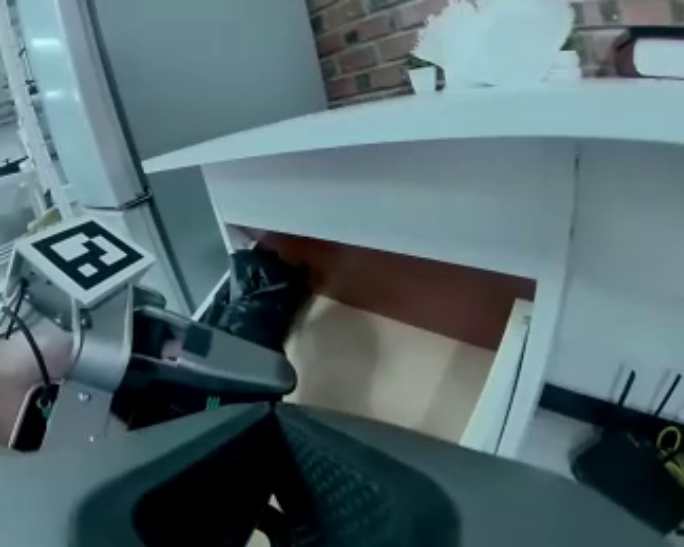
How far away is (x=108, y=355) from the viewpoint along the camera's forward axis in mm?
132

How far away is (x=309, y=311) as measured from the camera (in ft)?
1.363

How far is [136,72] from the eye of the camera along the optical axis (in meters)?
0.374

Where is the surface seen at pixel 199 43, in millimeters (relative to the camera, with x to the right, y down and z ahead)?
(-236, -407, 444)

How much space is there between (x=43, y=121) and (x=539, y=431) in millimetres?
1189

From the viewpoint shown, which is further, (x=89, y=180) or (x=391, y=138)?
(x=89, y=180)

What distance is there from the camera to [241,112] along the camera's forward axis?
1.801 feet

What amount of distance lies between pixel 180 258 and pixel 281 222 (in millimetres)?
323

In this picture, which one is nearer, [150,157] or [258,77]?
[150,157]

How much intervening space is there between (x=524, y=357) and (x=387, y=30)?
73.4 centimetres

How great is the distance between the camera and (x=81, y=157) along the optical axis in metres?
0.433

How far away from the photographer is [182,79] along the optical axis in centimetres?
43.9

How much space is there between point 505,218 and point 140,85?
52.4 cm

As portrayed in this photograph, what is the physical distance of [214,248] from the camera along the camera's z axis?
1.813ft

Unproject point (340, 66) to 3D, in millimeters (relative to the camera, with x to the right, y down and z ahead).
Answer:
(13, -524, 727)

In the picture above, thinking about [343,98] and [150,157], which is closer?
[150,157]

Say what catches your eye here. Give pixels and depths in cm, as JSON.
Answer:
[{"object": "drawer", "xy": [391, 353], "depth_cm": 33.4}]

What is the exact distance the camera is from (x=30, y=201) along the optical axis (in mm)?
1017
